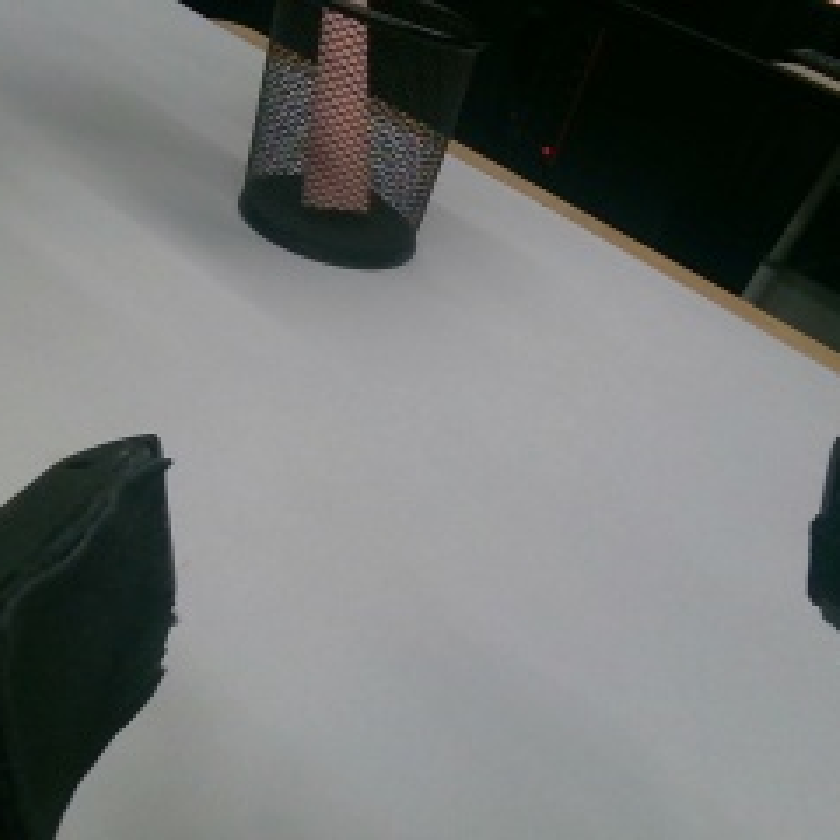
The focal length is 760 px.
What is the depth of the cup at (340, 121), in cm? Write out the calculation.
Actual size: about 7.6 cm
Edge pixels: (260, 101), (443, 147)
Apparent size = sqrt((443 - 260)^2 + (147 - 101)^2) = 189 px
Distance from the camera = focal length * actual size / apparent size = 760 * 7.6 / 189 = 30.6 cm
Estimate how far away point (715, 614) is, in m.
0.221
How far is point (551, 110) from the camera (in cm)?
187.2
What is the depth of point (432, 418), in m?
0.256
